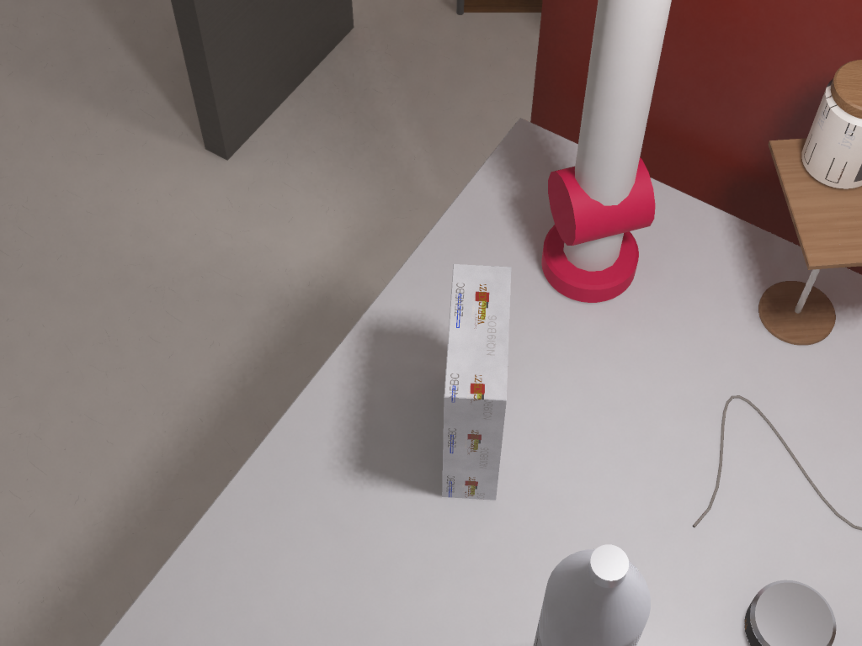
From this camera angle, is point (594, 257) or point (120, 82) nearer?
point (594, 257)

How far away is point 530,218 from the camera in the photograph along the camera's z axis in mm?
1533

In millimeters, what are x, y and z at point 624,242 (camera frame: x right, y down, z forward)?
(233, -97, 1469)

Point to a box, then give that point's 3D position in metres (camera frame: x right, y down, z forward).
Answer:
[476, 380], at (0.042, 0.054, 1.149)

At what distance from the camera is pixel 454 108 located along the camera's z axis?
2.512 m

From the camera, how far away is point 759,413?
137.7cm

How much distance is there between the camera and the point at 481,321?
1185mm

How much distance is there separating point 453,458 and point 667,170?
1.941ft

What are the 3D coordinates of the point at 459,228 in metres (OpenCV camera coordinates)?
(0.035, -0.118, 1.524)

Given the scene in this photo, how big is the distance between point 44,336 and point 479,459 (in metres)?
1.226

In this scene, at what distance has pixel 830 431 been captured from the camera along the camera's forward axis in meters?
1.368

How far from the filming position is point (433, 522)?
4.288 ft

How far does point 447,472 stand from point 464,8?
1622 millimetres

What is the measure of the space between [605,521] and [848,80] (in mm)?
516

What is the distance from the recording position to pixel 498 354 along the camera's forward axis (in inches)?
45.84

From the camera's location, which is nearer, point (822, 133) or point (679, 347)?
point (822, 133)

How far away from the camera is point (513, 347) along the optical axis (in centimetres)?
142.8

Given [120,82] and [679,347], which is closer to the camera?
[679,347]
